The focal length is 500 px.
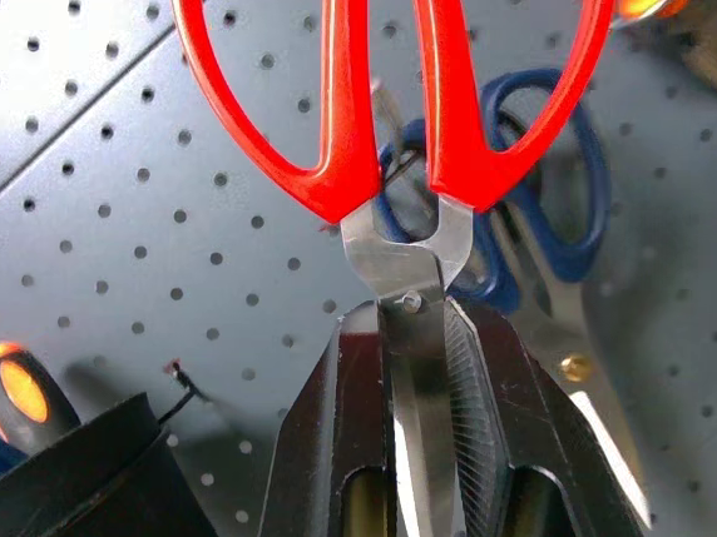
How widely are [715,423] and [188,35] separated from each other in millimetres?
278

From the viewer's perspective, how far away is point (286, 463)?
63mm

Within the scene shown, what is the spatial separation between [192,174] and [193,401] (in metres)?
0.112

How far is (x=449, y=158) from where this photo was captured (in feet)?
0.314

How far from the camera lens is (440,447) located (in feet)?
0.314

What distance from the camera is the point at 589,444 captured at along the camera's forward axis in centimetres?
6.2

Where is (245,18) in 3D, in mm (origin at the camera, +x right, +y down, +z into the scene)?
(-53, -118, 233)

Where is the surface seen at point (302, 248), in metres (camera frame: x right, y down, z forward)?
(-0.027, -0.009, 0.238)

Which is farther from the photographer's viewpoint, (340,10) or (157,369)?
(157,369)

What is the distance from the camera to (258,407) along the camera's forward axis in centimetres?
24.6

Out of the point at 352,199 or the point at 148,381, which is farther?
the point at 148,381

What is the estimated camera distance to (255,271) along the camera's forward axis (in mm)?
241

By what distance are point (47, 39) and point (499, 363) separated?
0.271m

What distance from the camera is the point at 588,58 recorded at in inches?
3.84

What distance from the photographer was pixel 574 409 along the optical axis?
0.217 ft

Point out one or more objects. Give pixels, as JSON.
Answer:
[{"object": "blue-handled scissors", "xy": [557, 197]}]

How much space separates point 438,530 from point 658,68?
0.735 ft
